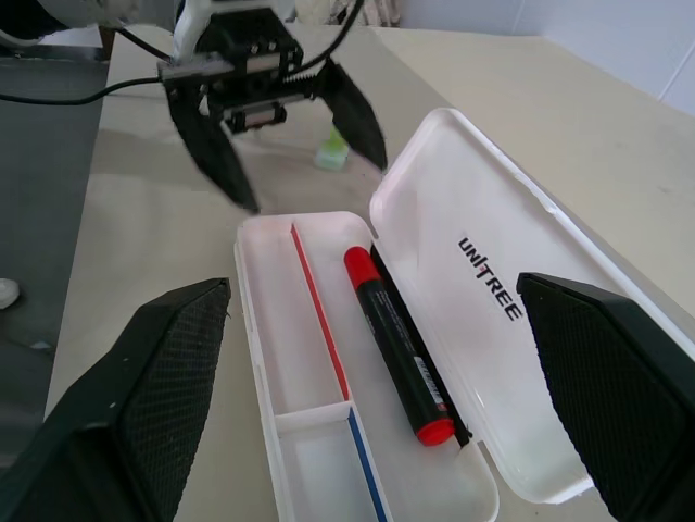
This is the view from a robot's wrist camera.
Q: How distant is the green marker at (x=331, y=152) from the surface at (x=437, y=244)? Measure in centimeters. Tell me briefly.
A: It's about 16.4cm.
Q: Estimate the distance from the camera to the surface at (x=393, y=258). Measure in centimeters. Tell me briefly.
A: About 26.2cm from the camera.
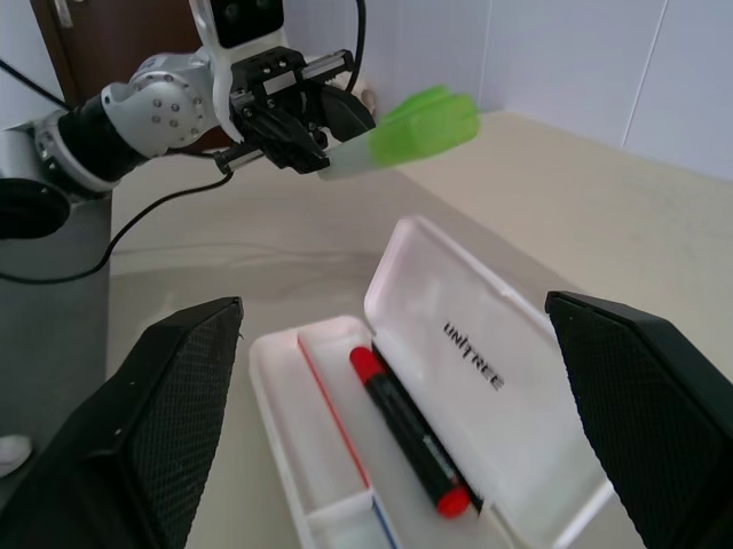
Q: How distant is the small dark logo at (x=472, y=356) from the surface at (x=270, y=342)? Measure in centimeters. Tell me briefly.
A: It's about 14.4cm.
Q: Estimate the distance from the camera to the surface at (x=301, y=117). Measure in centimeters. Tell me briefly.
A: About 27.5cm from the camera.
